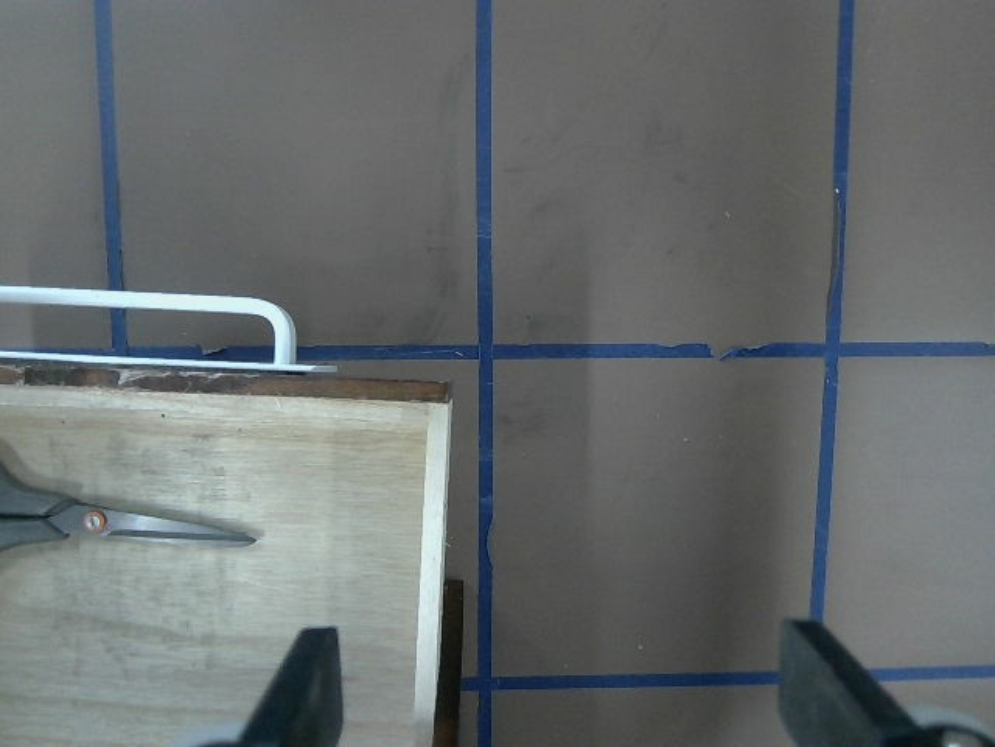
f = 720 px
(1) Work out how far the scissors is from the camera's viewpoint. Use centimetres.
Solution: about 35.3 cm
(2) Say whether the scissors is left of the gripper.
Solution: yes
